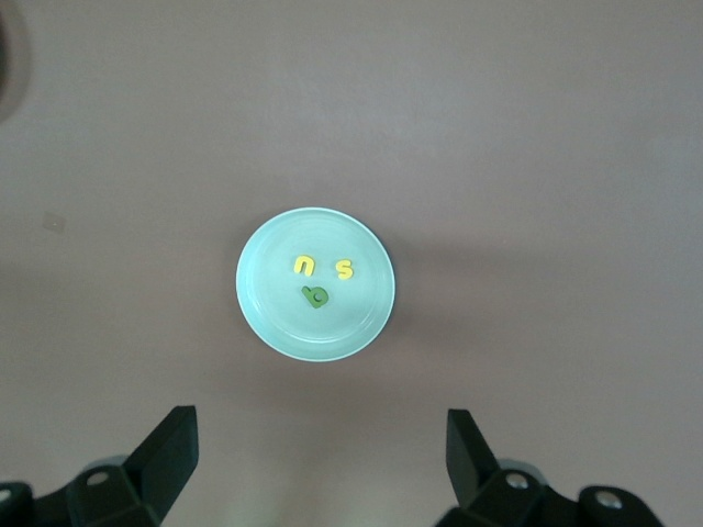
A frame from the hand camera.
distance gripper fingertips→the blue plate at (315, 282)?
387 millimeters
